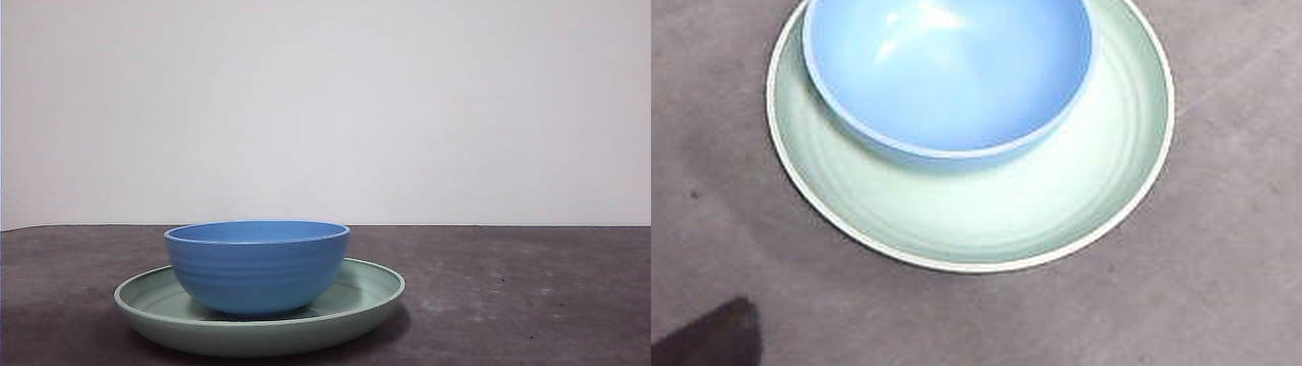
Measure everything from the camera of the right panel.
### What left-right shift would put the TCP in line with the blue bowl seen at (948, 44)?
Left 7.8 centimetres

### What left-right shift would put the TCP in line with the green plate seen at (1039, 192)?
Left 2.6 centimetres

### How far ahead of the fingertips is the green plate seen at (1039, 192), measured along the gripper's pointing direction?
29.1 centimetres

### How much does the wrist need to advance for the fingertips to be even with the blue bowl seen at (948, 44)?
35.9 centimetres

